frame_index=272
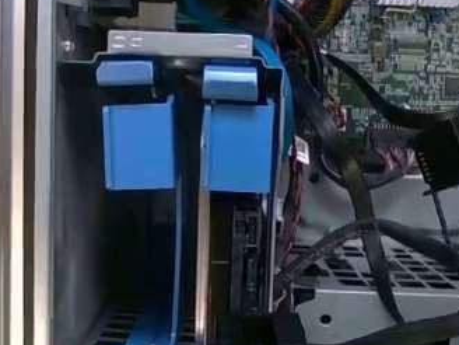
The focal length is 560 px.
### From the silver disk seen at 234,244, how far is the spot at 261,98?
about 0.047m

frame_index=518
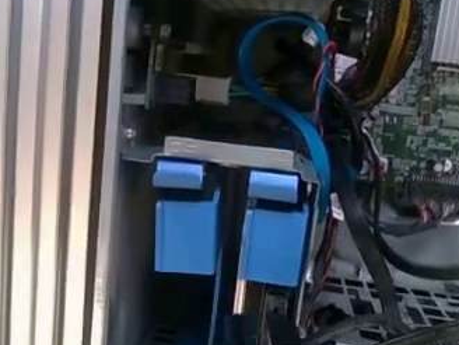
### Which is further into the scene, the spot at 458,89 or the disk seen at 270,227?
the spot at 458,89

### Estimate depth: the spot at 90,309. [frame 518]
about 0.191m

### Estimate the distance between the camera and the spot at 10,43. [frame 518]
about 0.348m

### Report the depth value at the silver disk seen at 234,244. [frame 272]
about 0.178m

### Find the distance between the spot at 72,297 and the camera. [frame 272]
about 0.205m

